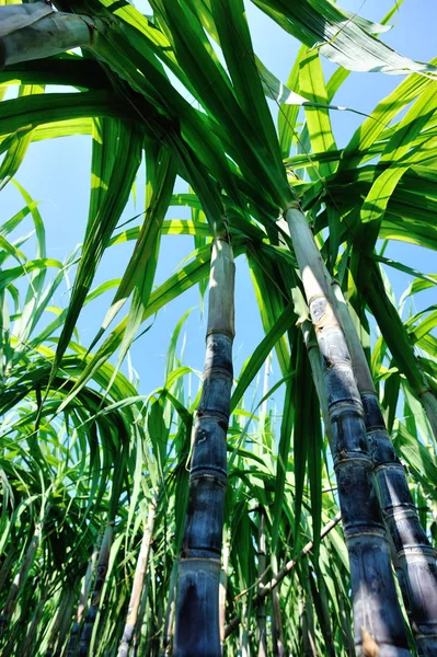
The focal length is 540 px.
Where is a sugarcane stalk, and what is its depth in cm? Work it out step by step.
Pixel: (352, 463)
Edges: (296, 204), (388, 654)
Size in pixels = √((388 − 296)² + (654 − 204)²) = 459 px
Actual size ≈ 50.0 cm
Distance from the camera = focal length × actual size / size in pixels = 540 × 50.0 / 459 = 58.8 cm
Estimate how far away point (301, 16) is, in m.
0.735
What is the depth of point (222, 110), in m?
0.893
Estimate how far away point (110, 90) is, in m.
0.870
